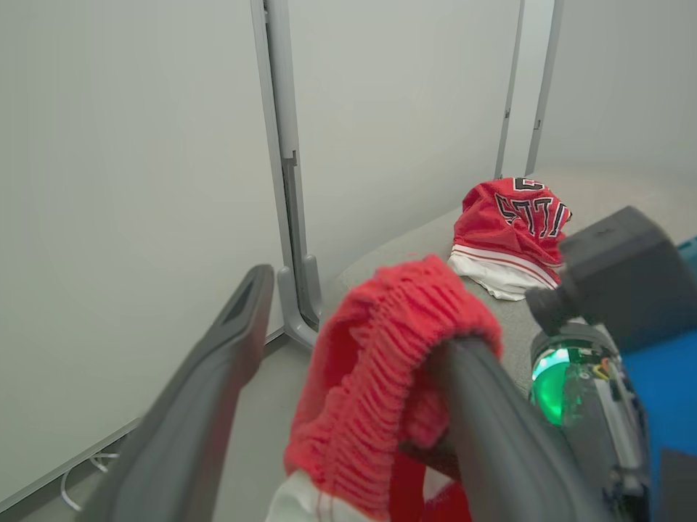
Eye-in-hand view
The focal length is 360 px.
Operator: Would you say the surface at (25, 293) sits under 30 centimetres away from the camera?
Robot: No
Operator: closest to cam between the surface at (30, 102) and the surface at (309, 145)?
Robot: The surface at (30, 102)
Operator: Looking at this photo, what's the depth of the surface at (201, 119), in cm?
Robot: Approx. 59.4 centimetres
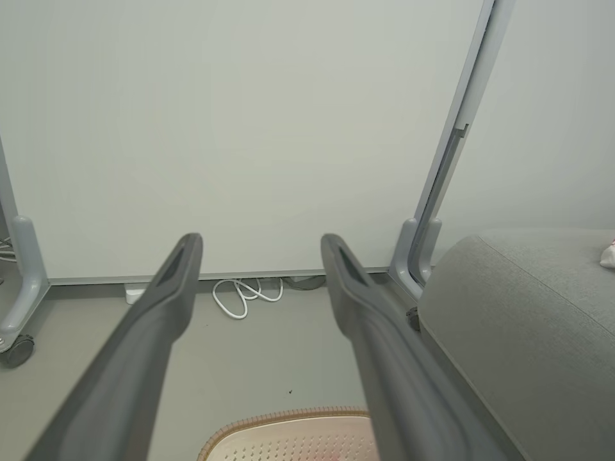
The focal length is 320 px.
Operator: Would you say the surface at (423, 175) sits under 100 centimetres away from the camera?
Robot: Yes
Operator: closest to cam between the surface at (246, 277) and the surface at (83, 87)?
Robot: The surface at (83, 87)
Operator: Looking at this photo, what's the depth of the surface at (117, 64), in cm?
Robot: Approx. 52.1 centimetres
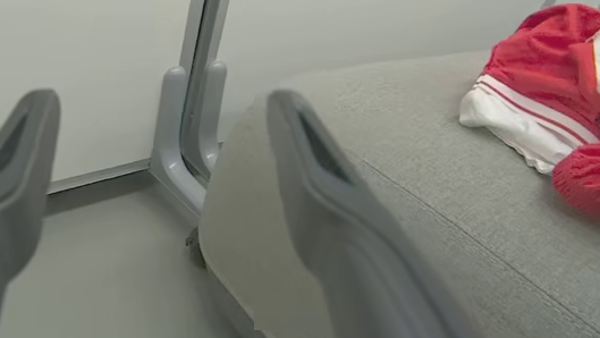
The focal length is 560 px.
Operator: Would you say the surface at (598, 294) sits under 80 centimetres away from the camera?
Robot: Yes
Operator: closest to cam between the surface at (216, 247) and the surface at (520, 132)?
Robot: The surface at (520, 132)
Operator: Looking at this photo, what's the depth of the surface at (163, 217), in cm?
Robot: Approx. 88.6 centimetres
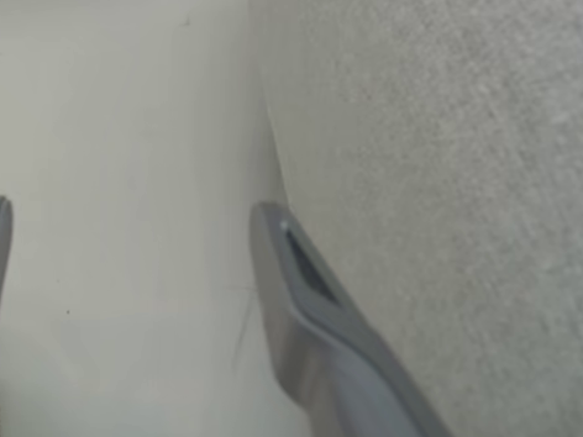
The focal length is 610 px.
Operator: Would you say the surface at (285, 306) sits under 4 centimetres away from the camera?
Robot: No
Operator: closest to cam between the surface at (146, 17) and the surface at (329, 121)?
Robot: The surface at (329, 121)
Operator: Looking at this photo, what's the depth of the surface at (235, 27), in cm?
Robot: Approx. 60.7 centimetres
